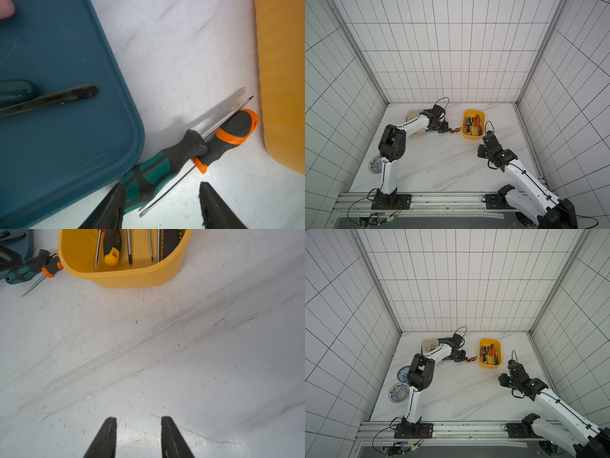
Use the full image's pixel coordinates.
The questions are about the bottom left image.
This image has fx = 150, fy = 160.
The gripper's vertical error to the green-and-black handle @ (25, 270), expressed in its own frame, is 6.4 centimeters up.
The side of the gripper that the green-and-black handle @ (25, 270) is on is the left.
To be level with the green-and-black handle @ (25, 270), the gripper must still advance 23.1 centimeters.
